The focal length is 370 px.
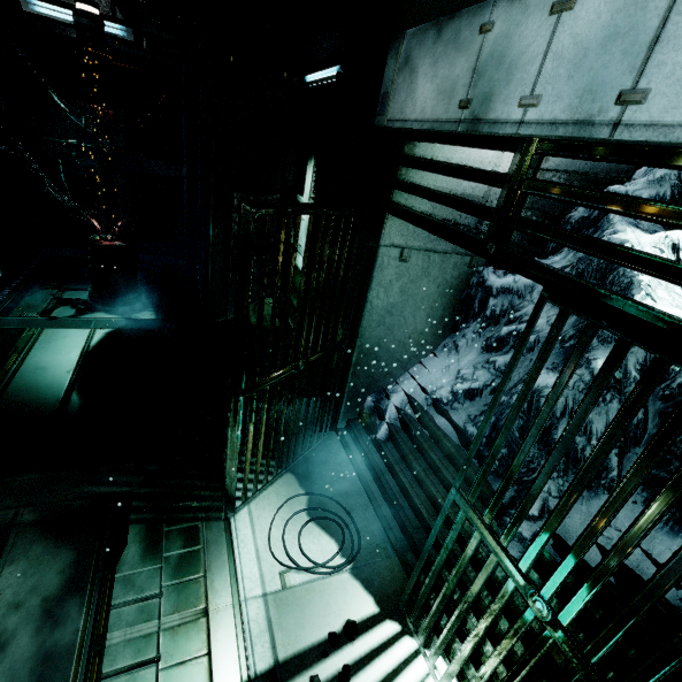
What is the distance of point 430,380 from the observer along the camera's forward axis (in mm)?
4730

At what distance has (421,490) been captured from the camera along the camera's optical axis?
156 inches

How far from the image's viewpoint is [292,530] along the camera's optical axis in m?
3.67

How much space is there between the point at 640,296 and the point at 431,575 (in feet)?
9.14

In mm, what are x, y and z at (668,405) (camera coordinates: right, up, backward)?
(2469, -482, -2687)

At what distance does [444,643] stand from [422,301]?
10.9ft

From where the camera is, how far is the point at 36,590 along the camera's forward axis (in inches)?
113

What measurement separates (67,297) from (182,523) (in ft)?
20.0

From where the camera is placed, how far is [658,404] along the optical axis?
108 inches

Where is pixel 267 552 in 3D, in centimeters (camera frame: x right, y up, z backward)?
(-68, -198, -344)

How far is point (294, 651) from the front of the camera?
9.16 ft

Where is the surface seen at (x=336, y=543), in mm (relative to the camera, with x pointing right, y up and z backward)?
(-37, -2012, -3632)

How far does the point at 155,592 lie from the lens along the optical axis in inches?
118

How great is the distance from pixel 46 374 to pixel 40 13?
6.59 m

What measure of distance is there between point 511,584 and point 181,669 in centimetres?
236

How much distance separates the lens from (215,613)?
2.93m

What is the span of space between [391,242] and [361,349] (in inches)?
52.7

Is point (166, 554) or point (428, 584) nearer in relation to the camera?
point (428, 584)

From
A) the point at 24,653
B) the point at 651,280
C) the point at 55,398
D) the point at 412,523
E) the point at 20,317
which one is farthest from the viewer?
the point at 20,317

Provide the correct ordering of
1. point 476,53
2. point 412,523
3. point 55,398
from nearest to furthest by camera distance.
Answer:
point 476,53 < point 412,523 < point 55,398

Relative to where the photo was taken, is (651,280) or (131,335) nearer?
(651,280)

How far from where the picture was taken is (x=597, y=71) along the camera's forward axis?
5.05 ft

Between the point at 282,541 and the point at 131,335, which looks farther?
the point at 131,335
